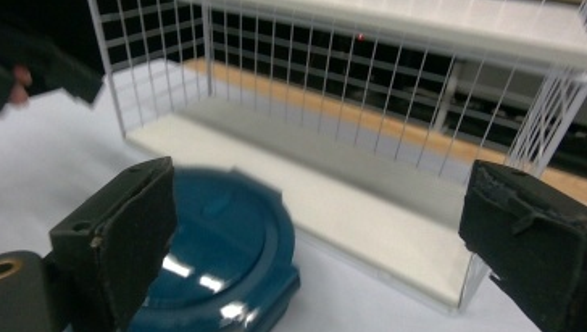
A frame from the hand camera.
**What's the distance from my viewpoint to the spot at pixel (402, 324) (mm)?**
I'd estimate 260 mm.

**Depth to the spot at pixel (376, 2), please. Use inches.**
9.1 in from the camera.

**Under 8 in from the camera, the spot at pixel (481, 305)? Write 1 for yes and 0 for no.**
0

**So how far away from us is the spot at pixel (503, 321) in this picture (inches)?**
About 10.6 in from the camera.

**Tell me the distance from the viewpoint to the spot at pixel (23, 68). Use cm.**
Its depth is about 23.7 cm.

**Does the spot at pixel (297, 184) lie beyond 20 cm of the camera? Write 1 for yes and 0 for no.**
1

